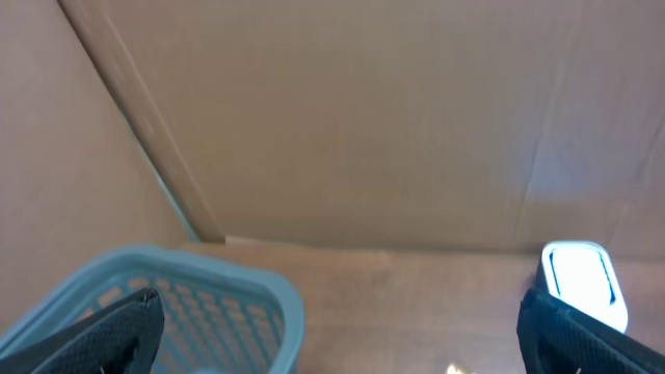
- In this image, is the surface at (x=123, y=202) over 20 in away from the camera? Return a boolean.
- true
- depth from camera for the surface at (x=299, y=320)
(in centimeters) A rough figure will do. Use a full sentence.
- Relative to the camera, the surface at (x=299, y=320) sits at a depth of 29 cm.
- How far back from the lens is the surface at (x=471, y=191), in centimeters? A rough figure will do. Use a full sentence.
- The range from the camera to the surface at (x=471, y=191) is 57 cm.
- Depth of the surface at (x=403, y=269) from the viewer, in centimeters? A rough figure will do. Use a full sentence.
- From the lens, the surface at (x=403, y=269) is about 65 cm away.
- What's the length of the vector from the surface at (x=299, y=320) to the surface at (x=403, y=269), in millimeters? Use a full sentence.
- In the real scene, the surface at (x=299, y=320) and the surface at (x=403, y=269) are separated by 396 mm, point to point.
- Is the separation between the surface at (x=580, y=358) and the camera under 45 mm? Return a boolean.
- false
